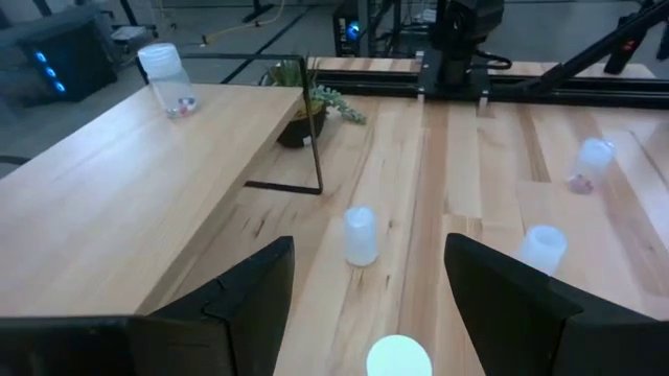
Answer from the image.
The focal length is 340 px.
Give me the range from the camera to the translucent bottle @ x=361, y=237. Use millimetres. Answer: ~333 millimetres
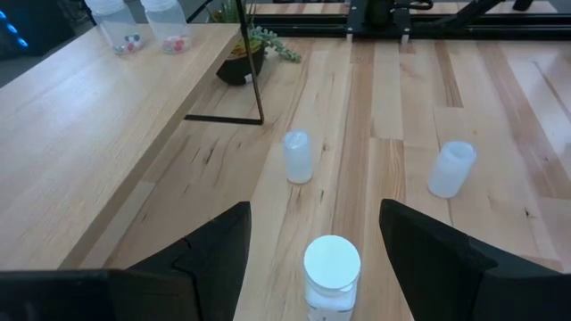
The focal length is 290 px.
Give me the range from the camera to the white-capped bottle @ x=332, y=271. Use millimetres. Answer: ~196 millimetres
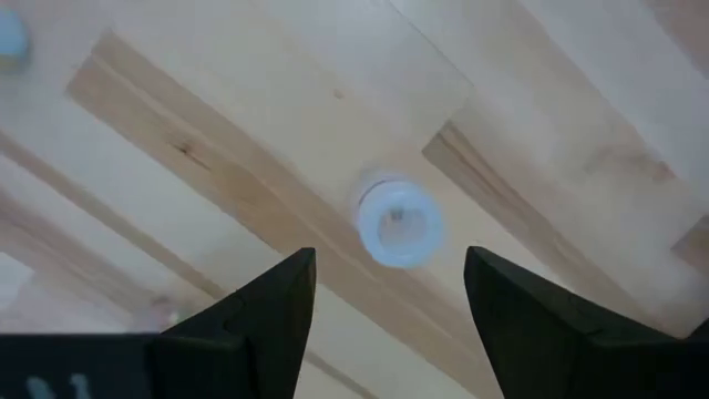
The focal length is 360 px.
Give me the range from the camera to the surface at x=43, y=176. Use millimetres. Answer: ~180 millimetres
